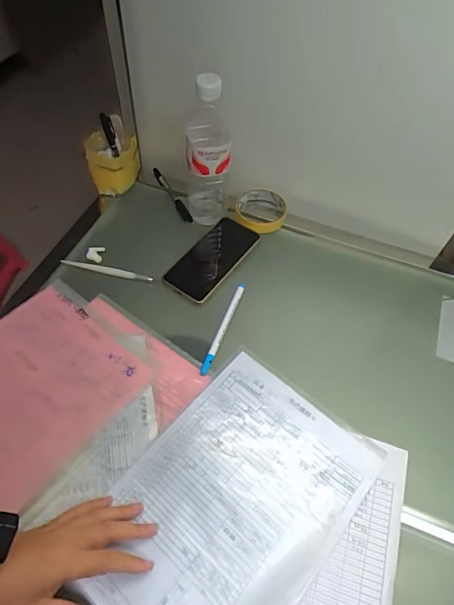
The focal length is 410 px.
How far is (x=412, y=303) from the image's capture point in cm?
66.7

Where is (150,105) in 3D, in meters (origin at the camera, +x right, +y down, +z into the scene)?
(-0.120, -0.308, 0.644)

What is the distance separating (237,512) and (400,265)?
0.453 metres

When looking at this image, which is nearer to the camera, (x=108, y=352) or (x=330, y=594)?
(x=330, y=594)

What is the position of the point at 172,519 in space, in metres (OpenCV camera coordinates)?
(-0.057, 0.227, 0.430)

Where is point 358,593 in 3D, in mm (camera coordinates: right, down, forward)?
(128, 284, 402)

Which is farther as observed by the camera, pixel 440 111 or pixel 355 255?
pixel 355 255

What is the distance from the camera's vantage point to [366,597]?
1.318 ft

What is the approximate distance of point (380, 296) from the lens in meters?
0.677

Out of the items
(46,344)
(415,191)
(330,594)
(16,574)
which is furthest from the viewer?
(415,191)

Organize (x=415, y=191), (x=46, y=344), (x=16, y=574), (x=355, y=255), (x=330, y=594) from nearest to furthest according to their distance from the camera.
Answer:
(x=16, y=574), (x=330, y=594), (x=46, y=344), (x=415, y=191), (x=355, y=255)

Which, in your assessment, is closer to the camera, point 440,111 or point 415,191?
point 440,111

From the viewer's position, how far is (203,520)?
0.430 meters

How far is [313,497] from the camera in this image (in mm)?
444

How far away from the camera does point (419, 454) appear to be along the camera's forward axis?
768 mm

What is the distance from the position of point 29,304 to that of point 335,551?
1.546 ft

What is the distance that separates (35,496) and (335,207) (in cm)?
57.0

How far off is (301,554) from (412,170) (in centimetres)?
48.6

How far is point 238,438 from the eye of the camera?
1.564 feet

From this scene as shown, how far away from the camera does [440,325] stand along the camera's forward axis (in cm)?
66.3

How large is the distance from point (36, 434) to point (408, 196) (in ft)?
1.930

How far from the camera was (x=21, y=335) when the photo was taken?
0.532 meters

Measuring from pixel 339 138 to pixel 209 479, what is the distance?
43.9cm
